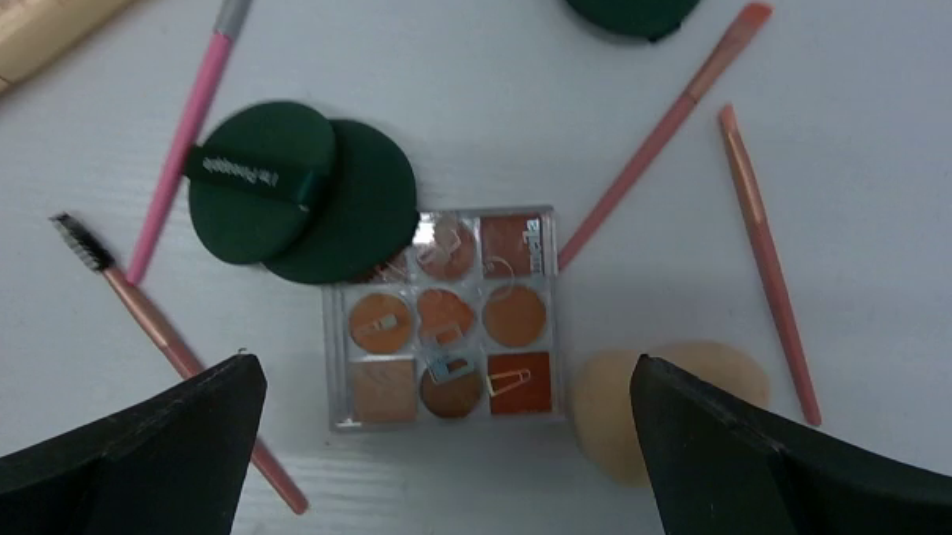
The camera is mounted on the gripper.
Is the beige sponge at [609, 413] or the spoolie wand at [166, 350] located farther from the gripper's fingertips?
the spoolie wand
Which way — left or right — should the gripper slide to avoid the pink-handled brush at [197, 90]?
right
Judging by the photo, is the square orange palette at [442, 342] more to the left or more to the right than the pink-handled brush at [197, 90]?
right
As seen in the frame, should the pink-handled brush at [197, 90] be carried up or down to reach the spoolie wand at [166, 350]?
down
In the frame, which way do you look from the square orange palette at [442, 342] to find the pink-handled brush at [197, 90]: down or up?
up
